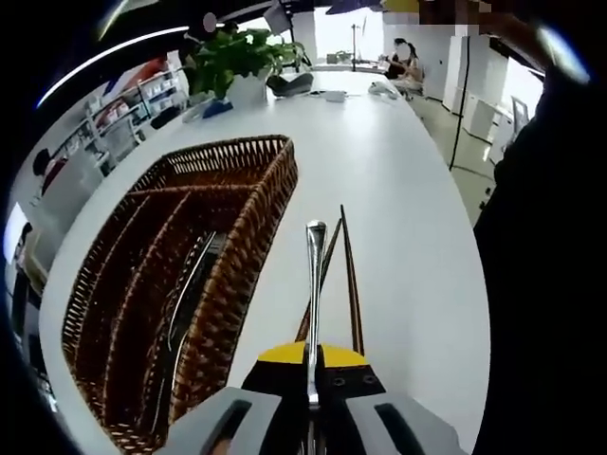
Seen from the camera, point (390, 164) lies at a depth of 24.9 centimetres.
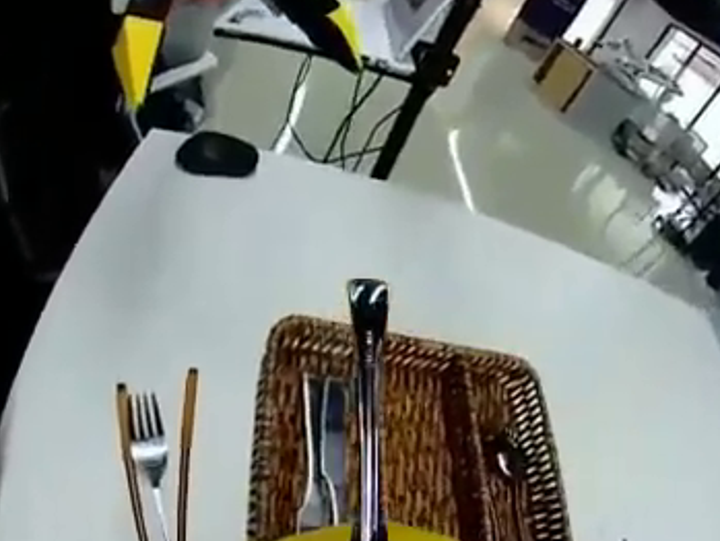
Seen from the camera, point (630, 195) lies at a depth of 374.5 centimetres.
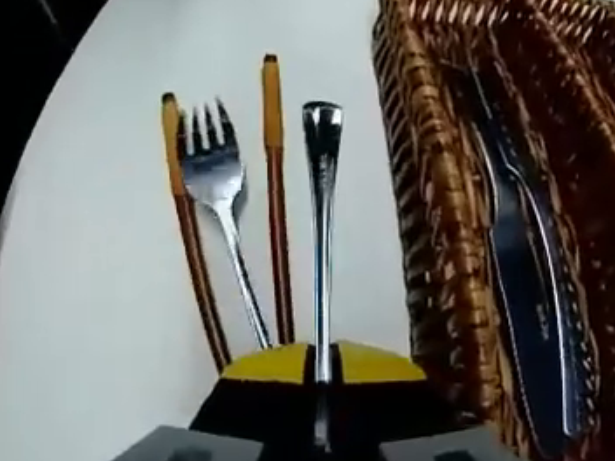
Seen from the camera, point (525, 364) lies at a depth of 12.0 centimetres.
